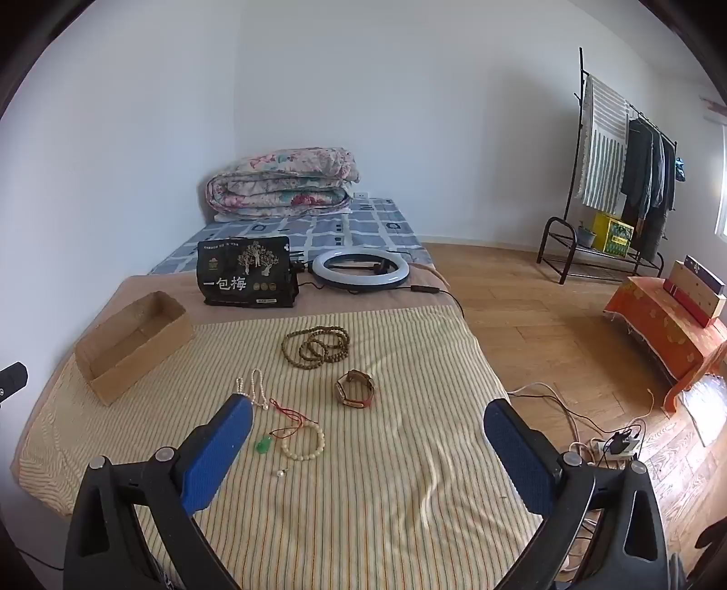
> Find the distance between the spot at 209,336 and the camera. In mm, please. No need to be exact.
501 millimetres.
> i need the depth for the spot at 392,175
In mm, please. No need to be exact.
1626 millimetres.
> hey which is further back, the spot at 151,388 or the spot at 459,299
The spot at 459,299.
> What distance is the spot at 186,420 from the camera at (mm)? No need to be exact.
337 millimetres.
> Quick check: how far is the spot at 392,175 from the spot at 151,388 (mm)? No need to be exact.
1706 millimetres.
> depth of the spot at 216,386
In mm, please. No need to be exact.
400 millimetres.
